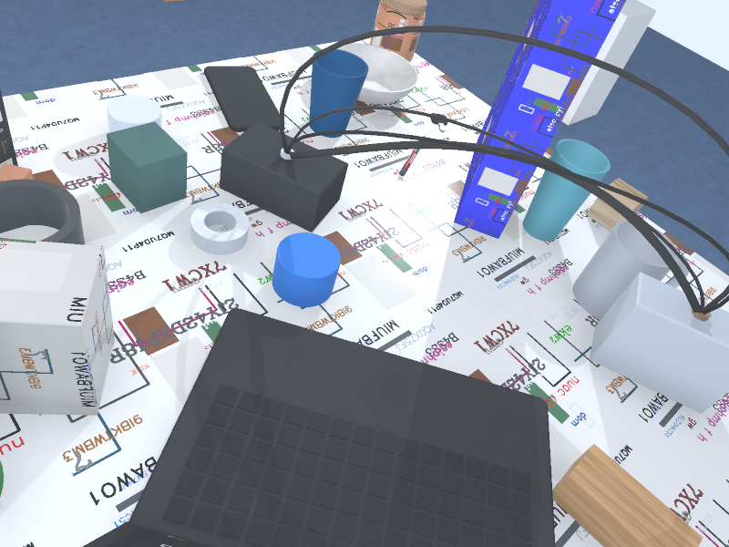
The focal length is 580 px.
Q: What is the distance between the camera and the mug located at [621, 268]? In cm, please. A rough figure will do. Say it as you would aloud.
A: sixty centimetres
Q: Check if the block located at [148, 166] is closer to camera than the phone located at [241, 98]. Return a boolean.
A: true
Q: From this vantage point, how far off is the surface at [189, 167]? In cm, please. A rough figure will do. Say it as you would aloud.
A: sixty-seven centimetres
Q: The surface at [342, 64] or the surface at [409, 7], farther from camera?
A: the surface at [409, 7]
